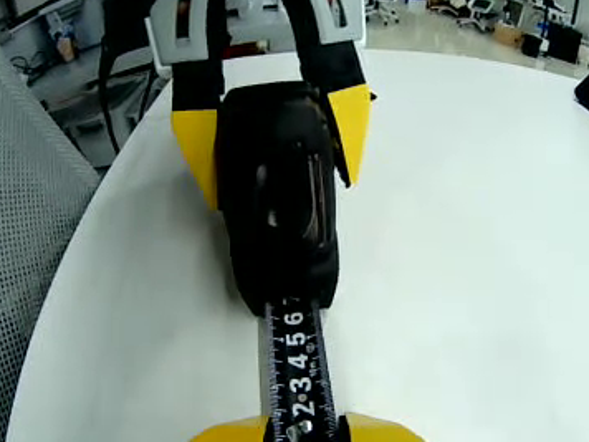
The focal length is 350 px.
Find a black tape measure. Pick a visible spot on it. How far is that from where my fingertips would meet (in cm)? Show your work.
Where the fingertips would meet: pixel (306, 412), depth ≈ 12.5 cm
Black tape measure: pixel (300, 379), depth ≈ 12.4 cm
Forward = object depth - fingertip depth = 12.4 - 12.5 = -0.1 cm
Right of the fingertips ≈ -0.3 cm
Down from the fingertips ≈ -1.4 cm
Total distance = sqrt(forward^2 + right^2 + down^2) = sqrt((-0.1)^2 + (-0.3)^2 + (-1.4)^2) = 1.4 cm
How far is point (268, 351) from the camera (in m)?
0.132
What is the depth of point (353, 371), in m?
0.139
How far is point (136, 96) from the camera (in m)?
1.220
